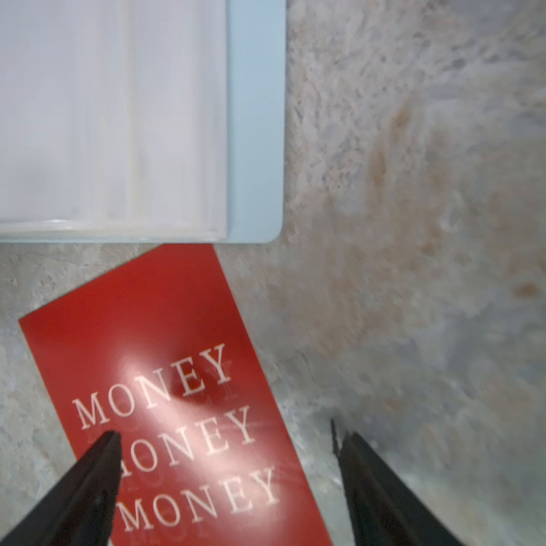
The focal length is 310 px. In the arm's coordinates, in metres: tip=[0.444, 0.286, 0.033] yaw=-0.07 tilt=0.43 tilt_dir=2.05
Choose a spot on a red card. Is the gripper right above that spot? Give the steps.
Red card: pixel (144, 351)
Where the gripper would land: (249, 414)
Offset right in the image ≈ -0.042 m
Offset up in the image ≈ 0.018 m
Image right, in the arm's axes = (cos(yaw), sin(yaw)) = (cos(-0.07), sin(-0.07)) = (0.998, -0.070)
Image up, in the arm's axes = (-sin(yaw), cos(yaw)) = (0.070, 0.998)
Move = offset right * image right + offset up * image up = -0.042 * (0.998, -0.070) + 0.018 * (0.070, 0.998) = (-0.041, 0.021) m
Target = tip + move = (0.444, 0.286) + (-0.041, 0.021) = (0.403, 0.307) m
Distance to move = sqrt((-0.041)^2 + 0.021^2) = 0.046 m
Lined up (within 0.02 m)? 0.046 >= 0.02, so no
